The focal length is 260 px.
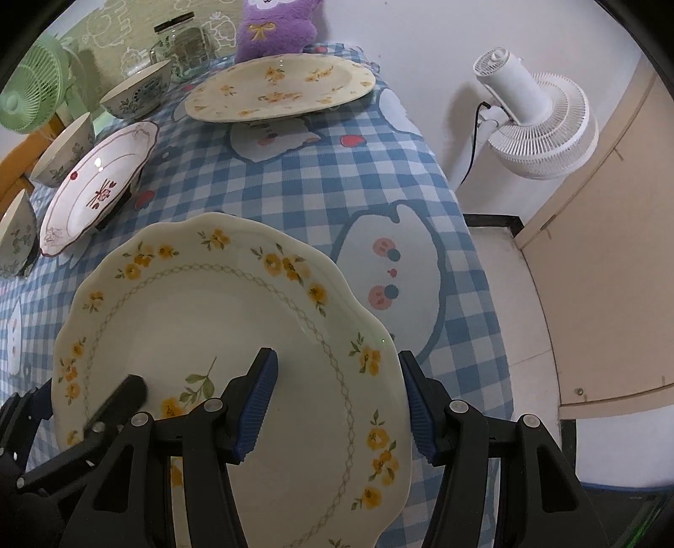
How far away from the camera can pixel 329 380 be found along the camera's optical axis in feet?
0.368

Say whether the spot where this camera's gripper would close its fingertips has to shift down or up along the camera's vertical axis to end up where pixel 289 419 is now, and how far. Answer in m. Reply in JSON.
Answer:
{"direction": "down", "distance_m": 0.025}

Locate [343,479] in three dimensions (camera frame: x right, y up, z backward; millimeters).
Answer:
(4, -84, -92)

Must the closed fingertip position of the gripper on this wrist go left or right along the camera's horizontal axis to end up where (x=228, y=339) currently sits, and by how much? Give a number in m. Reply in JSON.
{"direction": "left", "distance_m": 0.057}

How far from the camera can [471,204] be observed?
2.972 ft

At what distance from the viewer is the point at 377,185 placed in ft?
0.586

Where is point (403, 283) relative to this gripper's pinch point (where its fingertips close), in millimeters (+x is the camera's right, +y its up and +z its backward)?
(39, 40, -20)

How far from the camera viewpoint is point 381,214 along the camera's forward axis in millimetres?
168

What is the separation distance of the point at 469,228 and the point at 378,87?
3.289ft

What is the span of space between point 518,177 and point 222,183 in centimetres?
102.3

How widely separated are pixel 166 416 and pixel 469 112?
80.4 centimetres

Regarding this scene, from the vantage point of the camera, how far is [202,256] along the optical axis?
0.421 ft

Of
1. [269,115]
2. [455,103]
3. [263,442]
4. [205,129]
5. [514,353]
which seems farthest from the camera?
[514,353]

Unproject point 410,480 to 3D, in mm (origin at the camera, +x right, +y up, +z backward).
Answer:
(29, -73, -77)

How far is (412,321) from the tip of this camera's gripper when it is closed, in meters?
0.047

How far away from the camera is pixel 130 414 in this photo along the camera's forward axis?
0.092 metres

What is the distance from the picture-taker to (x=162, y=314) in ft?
0.415

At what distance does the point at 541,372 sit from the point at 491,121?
3.285 feet

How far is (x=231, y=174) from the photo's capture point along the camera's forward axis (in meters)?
0.182

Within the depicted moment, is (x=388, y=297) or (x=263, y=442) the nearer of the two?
(x=263, y=442)

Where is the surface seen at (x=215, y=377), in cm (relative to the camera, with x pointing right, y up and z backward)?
(-6.3, -4.6, -12.0)

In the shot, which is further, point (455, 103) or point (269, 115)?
point (455, 103)

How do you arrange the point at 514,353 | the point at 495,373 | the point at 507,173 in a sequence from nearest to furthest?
the point at 495,373
the point at 507,173
the point at 514,353

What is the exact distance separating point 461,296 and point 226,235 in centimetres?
14.0

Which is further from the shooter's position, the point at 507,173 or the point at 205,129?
the point at 507,173

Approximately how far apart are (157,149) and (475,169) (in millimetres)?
880

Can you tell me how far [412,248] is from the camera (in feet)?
0.518
